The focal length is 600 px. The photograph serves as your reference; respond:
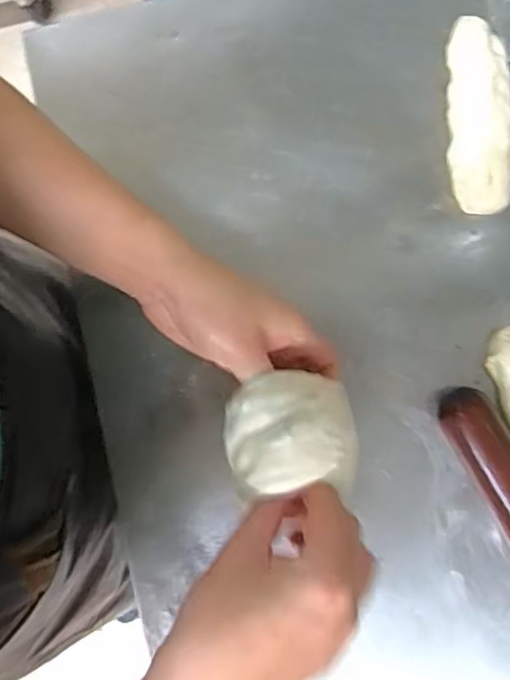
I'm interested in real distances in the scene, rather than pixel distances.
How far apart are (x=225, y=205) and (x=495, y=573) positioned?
0.341m

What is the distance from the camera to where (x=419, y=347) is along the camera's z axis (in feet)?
1.507

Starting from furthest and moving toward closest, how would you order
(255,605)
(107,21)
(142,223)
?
(107,21) > (142,223) > (255,605)

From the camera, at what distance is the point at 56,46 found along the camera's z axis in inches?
19.07

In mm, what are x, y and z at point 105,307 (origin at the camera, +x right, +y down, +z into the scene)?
(-170, -41, 713)

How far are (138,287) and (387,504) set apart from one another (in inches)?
9.81

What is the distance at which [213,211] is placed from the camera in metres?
0.473

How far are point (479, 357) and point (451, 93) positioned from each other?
216 mm

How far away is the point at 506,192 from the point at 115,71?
0.330m

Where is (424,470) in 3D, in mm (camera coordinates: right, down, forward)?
(129, 97, 454)

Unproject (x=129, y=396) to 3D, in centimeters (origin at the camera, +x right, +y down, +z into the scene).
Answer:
(-14.3, 6.2, 73.6)

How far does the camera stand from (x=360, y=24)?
479mm

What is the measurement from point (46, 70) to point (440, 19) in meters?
0.330

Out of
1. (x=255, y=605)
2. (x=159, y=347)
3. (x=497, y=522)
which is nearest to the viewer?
(x=255, y=605)

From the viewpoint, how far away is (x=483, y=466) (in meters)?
0.431

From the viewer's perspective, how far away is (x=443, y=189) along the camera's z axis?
0.459 meters

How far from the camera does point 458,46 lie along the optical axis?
45.2 centimetres

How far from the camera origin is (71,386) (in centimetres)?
46.4

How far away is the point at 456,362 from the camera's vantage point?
0.454m

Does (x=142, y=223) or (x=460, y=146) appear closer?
(x=142, y=223)

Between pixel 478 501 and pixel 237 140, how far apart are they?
33.5 centimetres

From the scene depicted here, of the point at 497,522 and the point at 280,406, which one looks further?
the point at 497,522

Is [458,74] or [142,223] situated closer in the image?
[142,223]
